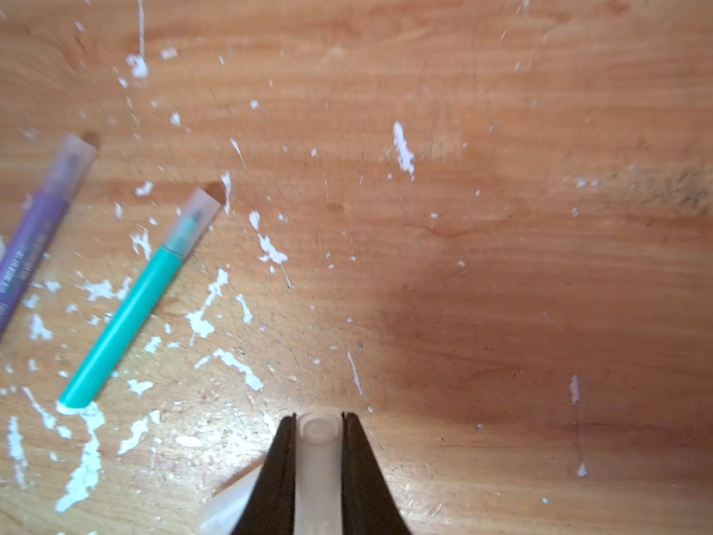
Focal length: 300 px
Q: Give me the range from the camera to the spot at [141, 130].
A: 17.0 cm.
Q: What is the depth value of the spot at [69, 354]?
A: 15.7 cm.
Q: depth from camera for the spot at [547, 312]
A: 16.2 cm.
Q: Tell me the distance from the viewpoint to the spot at [550, 244].
A: 16.5 cm.
Q: How far away from the viewer does the spot at [429, 506] sit?
A: 15.2 cm.
